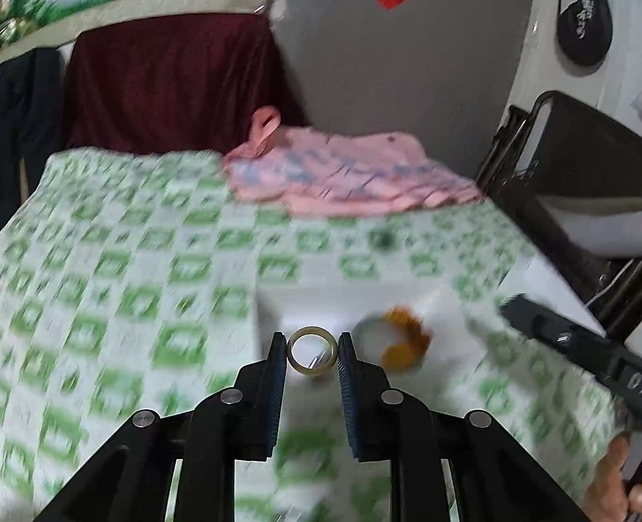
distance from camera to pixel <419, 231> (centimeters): 42.4
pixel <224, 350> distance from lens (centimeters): 22.0
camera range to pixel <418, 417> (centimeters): 6.8
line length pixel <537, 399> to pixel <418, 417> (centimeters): 27.8
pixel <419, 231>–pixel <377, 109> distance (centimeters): 47.2
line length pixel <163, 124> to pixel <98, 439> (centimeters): 52.1
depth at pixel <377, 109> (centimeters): 71.5
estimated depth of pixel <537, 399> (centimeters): 22.1
